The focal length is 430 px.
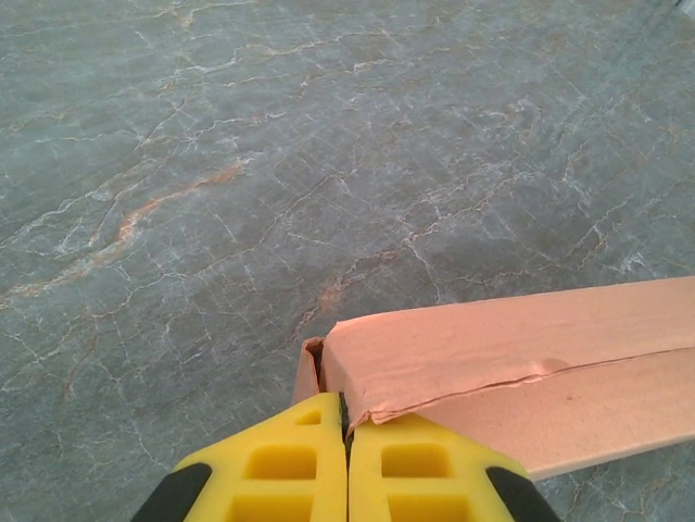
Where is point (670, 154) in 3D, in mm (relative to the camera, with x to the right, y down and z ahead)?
(276, -90, 356)

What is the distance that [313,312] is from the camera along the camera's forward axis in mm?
221

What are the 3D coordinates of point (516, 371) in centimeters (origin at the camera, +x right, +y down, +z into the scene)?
(3.9, 2.5, 9.6)

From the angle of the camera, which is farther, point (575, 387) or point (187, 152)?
point (187, 152)

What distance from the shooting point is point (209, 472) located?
61 mm

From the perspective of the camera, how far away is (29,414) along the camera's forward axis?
6.81 inches

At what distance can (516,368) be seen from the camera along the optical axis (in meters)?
0.097

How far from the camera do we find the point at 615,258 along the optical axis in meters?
0.280

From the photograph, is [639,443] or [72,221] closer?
[639,443]

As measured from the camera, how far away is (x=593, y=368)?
0.107 m

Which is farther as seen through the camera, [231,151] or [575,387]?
[231,151]

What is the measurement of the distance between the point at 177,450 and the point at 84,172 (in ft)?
0.538

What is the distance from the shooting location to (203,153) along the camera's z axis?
26.4 centimetres

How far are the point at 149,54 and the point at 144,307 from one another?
0.201m

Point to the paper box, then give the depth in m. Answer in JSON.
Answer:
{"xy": [510, 352], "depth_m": 0.102}

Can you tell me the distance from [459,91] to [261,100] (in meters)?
0.163

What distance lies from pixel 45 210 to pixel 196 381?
0.411 feet

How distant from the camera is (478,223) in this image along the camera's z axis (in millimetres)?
275
